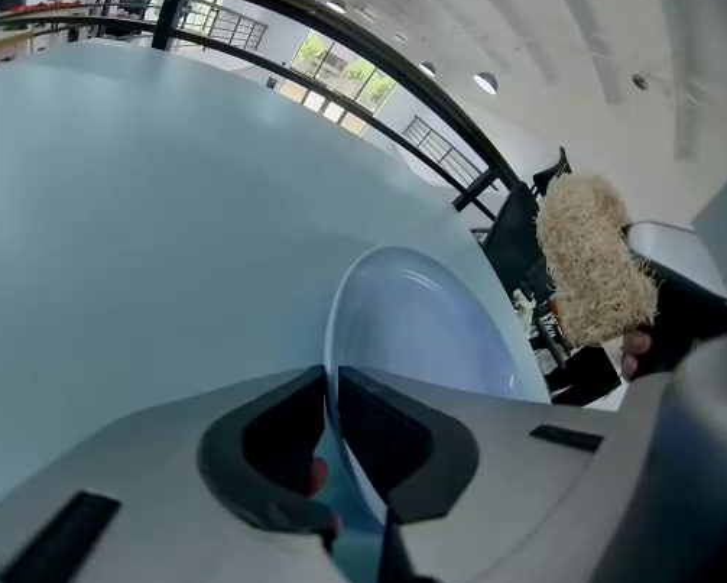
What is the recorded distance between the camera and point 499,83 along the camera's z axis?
10.913 ft

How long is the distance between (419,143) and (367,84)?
2.28 meters

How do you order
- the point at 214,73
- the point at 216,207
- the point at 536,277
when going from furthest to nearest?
the point at 536,277 > the point at 214,73 > the point at 216,207

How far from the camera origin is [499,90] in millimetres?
3403

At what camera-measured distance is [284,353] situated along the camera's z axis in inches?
4.83

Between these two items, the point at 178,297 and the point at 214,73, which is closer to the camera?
the point at 178,297

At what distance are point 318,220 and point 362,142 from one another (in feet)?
1.36

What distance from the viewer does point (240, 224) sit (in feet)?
0.48

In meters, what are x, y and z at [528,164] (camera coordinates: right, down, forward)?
(3.294, -2.312, 3.299)

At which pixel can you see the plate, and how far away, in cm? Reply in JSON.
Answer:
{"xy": [424, 324], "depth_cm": 19.6}

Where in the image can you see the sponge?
[591, 259]

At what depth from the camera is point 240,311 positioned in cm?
11.7

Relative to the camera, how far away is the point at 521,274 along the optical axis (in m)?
0.88

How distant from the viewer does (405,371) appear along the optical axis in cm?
16.7

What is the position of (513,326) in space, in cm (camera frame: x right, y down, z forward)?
(32.0, 8.1, 42.8)

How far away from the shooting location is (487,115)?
378.9 centimetres

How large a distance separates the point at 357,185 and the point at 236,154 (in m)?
0.18

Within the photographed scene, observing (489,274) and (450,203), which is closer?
(489,274)

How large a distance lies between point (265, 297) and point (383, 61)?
2.575ft
